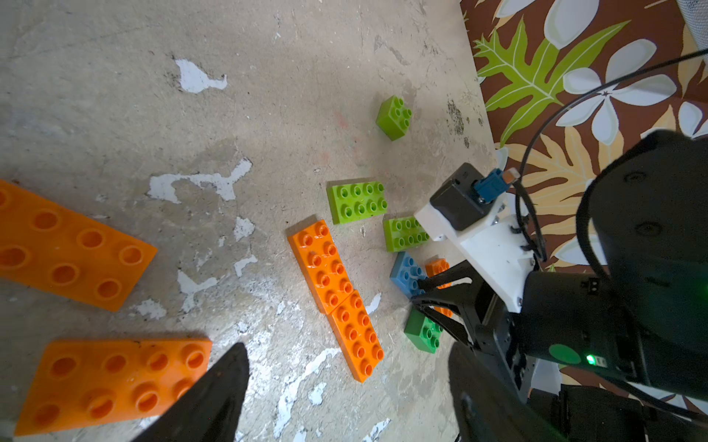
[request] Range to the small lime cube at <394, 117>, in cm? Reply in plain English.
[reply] From where the picture was taken, the small lime cube at <394, 117> is about 26.7cm away.
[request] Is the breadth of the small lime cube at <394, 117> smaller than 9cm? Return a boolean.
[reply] true
